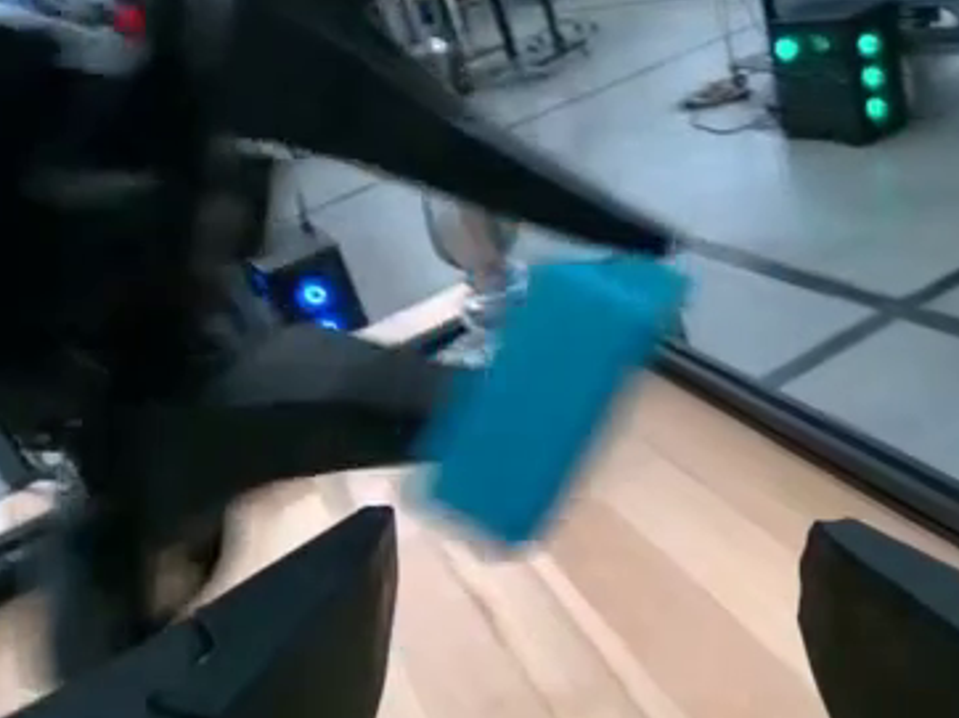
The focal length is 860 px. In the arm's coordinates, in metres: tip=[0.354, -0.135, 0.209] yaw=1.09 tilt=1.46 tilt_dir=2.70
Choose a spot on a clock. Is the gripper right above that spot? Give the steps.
Clock: at (555, 390)
Where the gripper would land: (606, 542)
Error right in the picture ≈ 0.000 m
Error up in the picture ≈ 0.001 m
Picture right, in the arm's axes = (cos(yaw), sin(yaw)) = (cos(1.09), sin(1.09)) = (0.462, 0.887)
Picture up, in the arm's axes = (-sin(yaw), cos(yaw)) = (-0.887, 0.462)
Move = error right × picture right + error up × picture up = 0.000 × (0.462, 0.887) + 0.001 × (-0.887, 0.462) = (-0.001, 0.000) m
New position = tip + move = (0.354, -0.135) + (-0.001, 0.000) = (0.353, -0.135) m
Distance to move = √((-0.001)² + 0.000²) = 0.001 m
Lined up (within 0.02 m)? 0.001 < 0.02, so yes
